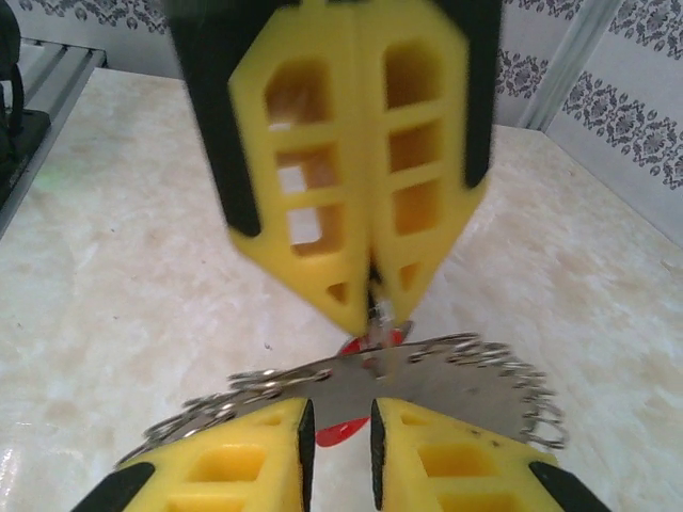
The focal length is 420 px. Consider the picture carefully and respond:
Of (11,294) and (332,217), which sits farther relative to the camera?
(11,294)

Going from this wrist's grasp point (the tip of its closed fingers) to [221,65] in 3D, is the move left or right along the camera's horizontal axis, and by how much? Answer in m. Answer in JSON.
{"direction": "left", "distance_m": 0.018}

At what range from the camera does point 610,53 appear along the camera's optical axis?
2.182 feet

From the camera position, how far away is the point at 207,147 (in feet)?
0.214

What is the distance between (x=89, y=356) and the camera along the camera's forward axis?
239mm

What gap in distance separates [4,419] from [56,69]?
1.493 ft

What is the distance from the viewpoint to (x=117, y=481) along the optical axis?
5.9 centimetres

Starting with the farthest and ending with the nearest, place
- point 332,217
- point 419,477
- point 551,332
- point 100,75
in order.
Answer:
point 100,75, point 551,332, point 332,217, point 419,477

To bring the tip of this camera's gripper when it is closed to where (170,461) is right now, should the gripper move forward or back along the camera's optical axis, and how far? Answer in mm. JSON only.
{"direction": "back", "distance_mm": 29}

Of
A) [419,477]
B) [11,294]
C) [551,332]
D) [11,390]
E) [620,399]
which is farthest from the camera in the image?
[551,332]

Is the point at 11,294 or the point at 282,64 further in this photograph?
the point at 11,294

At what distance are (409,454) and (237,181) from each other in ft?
0.170

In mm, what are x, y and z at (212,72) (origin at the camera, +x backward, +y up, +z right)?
(-61, 27, -19)

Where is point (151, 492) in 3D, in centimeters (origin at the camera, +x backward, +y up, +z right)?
(-5.7, -3.2, -2.6)

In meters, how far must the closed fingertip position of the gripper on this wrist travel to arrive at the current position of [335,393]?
0.009

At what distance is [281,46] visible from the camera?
0.203ft

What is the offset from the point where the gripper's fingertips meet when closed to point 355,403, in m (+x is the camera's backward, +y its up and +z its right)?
(-0.011, 0.000, 0.003)

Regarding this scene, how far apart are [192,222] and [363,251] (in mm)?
296

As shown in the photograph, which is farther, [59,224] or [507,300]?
[507,300]

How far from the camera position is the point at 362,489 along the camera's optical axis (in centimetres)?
22.0

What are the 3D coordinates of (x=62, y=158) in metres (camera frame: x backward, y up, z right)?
(-0.369, 0.091, -0.248)

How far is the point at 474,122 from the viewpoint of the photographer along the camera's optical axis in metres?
0.077

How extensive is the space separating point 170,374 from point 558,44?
79.0cm

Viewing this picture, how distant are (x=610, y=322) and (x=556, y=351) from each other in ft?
0.286

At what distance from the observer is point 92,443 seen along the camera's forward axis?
0.677 feet

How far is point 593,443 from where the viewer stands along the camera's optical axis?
276mm

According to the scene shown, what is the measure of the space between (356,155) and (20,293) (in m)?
0.278
